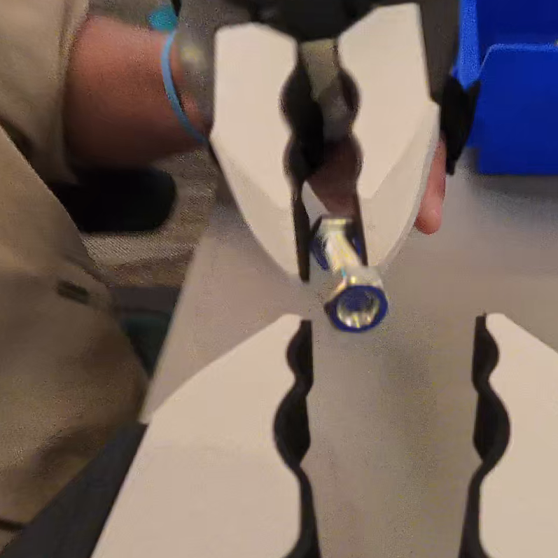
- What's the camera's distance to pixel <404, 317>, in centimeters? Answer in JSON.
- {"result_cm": 34.4}
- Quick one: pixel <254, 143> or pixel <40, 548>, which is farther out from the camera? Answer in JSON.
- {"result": "pixel <254, 143>"}
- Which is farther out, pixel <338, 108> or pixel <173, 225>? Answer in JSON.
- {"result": "pixel <173, 225>"}
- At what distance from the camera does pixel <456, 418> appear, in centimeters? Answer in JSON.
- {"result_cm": 29.4}
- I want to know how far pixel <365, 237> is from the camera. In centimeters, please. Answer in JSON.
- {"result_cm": 16.0}
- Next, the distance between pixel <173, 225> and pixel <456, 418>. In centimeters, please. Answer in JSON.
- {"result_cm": 130.2}
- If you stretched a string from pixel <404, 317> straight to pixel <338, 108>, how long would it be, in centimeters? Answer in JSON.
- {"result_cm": 15.3}
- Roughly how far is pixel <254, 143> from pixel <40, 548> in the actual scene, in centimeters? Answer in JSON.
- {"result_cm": 13.2}
